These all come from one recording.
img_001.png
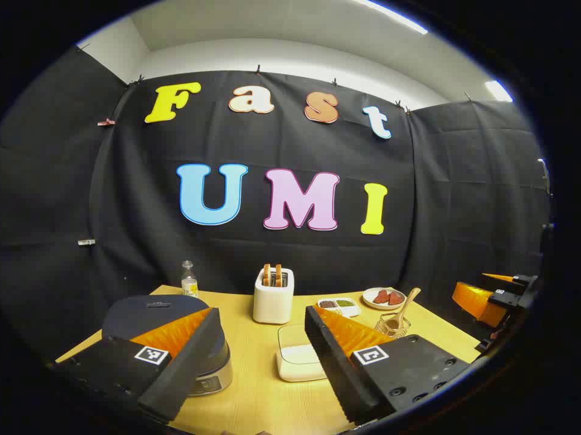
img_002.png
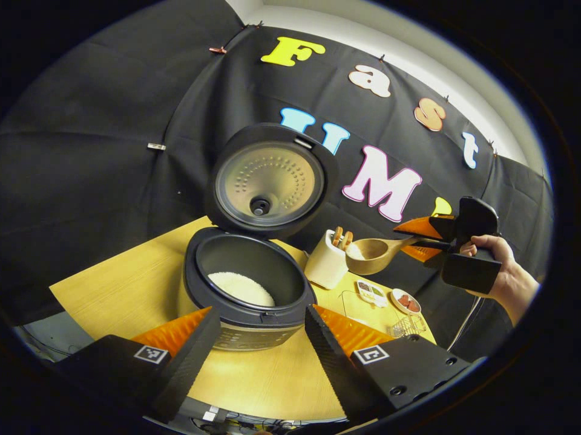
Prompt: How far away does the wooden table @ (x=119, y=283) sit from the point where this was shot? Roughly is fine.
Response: about 241 millimetres

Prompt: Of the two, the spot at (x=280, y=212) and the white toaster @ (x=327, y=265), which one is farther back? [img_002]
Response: the white toaster @ (x=327, y=265)

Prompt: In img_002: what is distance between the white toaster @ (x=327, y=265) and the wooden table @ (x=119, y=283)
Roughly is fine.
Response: about 574 millimetres

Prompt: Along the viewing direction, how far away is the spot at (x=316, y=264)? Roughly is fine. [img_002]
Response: about 619 millimetres

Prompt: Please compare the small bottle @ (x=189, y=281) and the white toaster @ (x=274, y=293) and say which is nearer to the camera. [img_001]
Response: the white toaster

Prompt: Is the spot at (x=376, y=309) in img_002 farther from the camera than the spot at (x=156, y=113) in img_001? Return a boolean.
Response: false

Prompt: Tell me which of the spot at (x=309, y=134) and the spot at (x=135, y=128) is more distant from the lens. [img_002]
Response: the spot at (x=309, y=134)

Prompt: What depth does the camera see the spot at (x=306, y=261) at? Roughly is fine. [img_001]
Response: about 889 millimetres

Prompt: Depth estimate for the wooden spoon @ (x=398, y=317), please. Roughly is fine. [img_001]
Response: about 407 millimetres

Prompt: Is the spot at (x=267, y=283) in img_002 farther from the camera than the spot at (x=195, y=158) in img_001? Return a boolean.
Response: false

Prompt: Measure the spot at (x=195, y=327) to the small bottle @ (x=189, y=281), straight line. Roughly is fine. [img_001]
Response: about 651 millimetres

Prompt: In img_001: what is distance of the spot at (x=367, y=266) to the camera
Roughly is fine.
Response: about 949 millimetres

